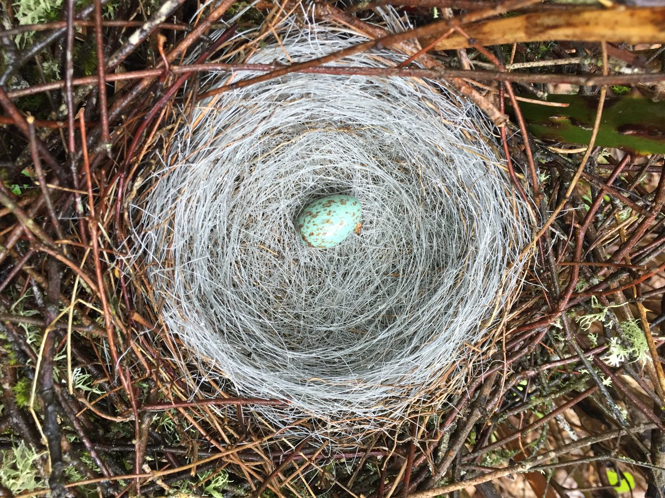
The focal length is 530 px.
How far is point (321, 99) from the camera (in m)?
0.20
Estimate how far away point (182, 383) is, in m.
0.20
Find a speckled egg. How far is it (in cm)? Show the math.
Pixel: (329, 220)
Edge pixels: (300, 235), (359, 205)
Apparent size = √((359 - 300)² + (235 - 205)²) = 66 px
Physical size ≈ 2.9 cm
Depth = focal length × physical size / apparent size = 530 × 2.9 / 66 = 23.3 cm
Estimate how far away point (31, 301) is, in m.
0.18
